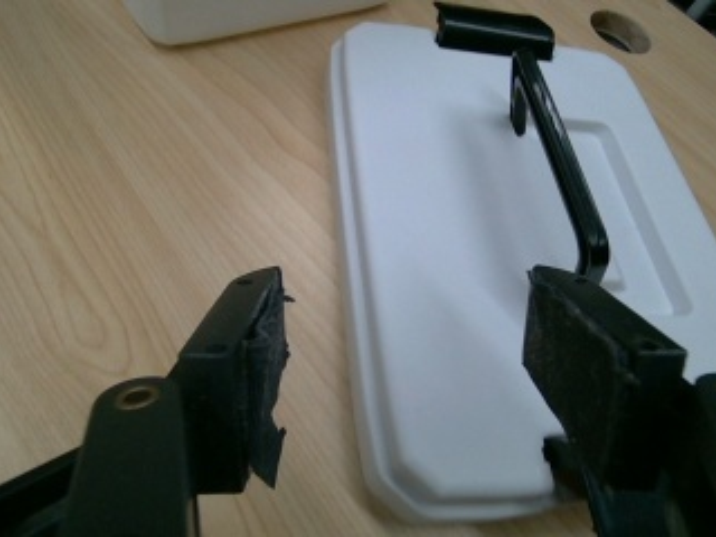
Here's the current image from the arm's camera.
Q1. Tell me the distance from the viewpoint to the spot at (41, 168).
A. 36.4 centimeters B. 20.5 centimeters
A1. B

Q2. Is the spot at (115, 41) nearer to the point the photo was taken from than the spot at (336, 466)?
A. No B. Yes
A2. A

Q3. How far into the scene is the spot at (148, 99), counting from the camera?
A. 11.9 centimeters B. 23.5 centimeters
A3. B

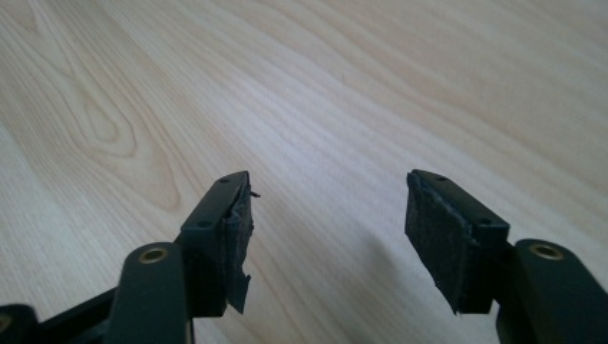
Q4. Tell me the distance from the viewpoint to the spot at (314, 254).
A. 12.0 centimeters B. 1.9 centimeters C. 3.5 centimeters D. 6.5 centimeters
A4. A

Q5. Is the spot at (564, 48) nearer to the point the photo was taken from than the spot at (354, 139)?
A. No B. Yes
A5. A

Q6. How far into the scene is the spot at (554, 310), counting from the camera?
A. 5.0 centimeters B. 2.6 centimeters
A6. A

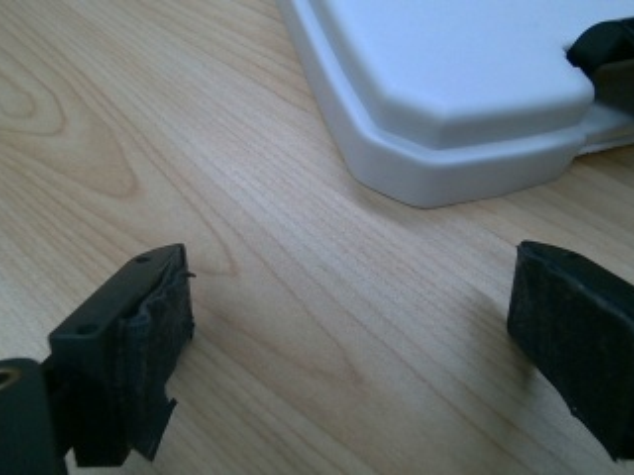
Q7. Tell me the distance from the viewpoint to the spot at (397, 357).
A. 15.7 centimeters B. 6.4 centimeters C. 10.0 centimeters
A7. C

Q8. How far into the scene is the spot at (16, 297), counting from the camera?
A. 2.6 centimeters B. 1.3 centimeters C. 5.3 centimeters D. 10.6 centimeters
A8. D

